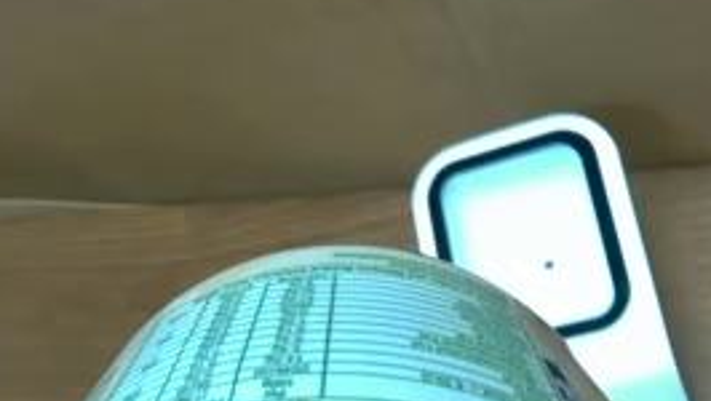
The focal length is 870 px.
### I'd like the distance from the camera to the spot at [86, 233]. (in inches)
roughly 24.3 inches

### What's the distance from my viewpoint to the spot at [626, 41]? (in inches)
roughly 14.5 inches

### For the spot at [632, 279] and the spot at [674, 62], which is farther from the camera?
the spot at [674, 62]

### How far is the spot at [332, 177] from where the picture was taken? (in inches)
roughly 20.4 inches

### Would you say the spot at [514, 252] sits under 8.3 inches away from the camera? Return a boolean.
false

